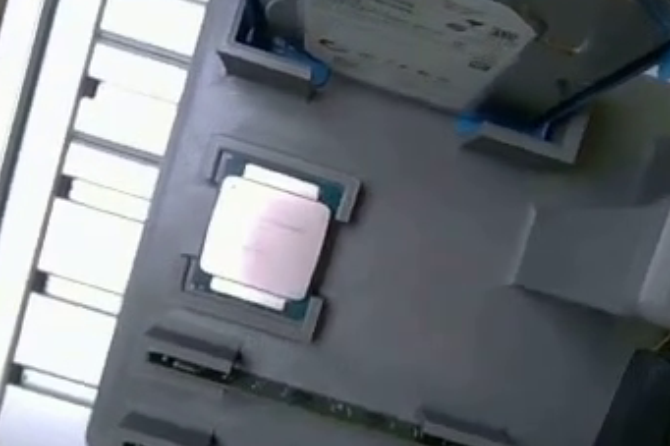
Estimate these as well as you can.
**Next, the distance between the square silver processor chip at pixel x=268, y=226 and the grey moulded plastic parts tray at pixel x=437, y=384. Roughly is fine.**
About 4 inches.

